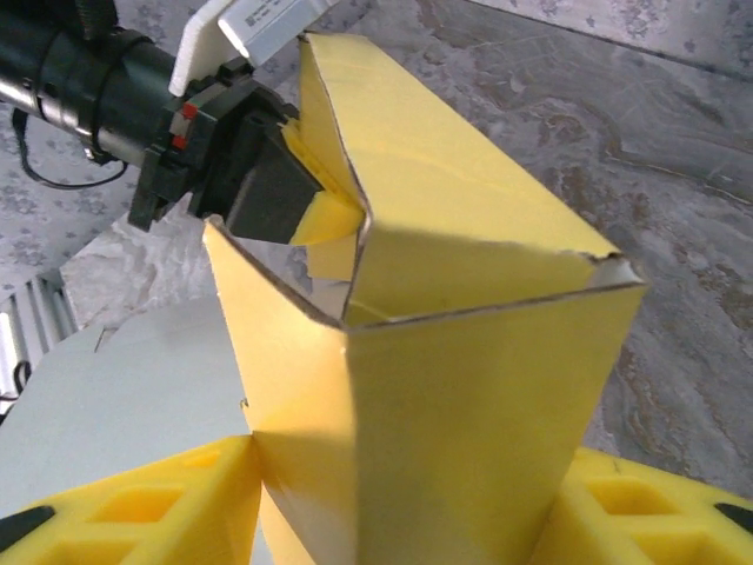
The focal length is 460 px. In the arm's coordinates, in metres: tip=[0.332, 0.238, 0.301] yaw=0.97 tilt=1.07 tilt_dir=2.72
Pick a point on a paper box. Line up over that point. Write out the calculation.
Paper box: at (471, 390)
Where the gripper would land: (383, 457)
Error right in the image ≈ 0.024 m
Error up in the image ≈ -0.003 m
Image right, in the arm's axes = (cos(yaw), sin(yaw)) = (cos(0.97), sin(0.97)) = (0.565, 0.825)
Image up, in the arm's axes = (-sin(yaw), cos(yaw)) = (-0.825, 0.565)
Move = error right × image right + error up × image up = 0.024 × (0.565, 0.825) + (-0.003) × (-0.825, 0.565) = (0.016, 0.018) m
New position = tip + move = (0.332, 0.238) + (0.016, 0.018) = (0.348, 0.256) m
Length of the move = √(0.016² + 0.018²) = 0.024 m
Lined up before moving (within 0.02 m)? 0.024 ≥ 0.02, so no
